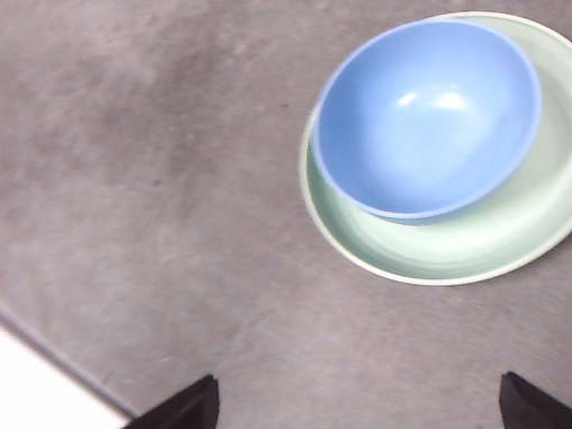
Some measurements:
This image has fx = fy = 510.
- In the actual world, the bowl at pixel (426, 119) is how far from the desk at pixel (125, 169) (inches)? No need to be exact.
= 10
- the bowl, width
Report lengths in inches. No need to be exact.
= 5
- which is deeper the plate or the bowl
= bowl
